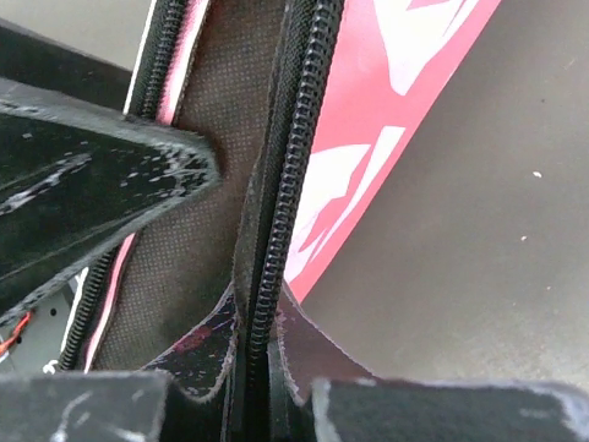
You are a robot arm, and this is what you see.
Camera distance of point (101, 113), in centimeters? 10.9 centimeters
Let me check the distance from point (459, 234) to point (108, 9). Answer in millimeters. 292 millimeters
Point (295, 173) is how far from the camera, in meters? 0.103 meters
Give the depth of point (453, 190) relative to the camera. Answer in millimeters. 271 millimeters
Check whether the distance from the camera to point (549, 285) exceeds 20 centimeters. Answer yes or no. yes
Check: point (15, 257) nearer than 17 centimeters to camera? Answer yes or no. yes
